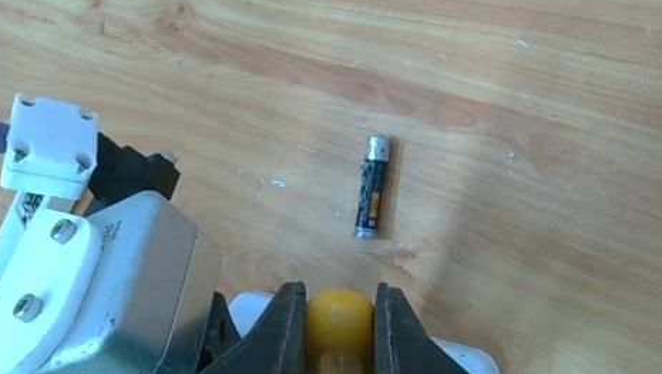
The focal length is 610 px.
The surface at <419, 202> appears at a camera distance of 247 millimeters.
The camera depth at the surface at <161, 356> is 119 millimeters.
Measured from the camera, the surface at <443, 184> is 241 millimeters away.
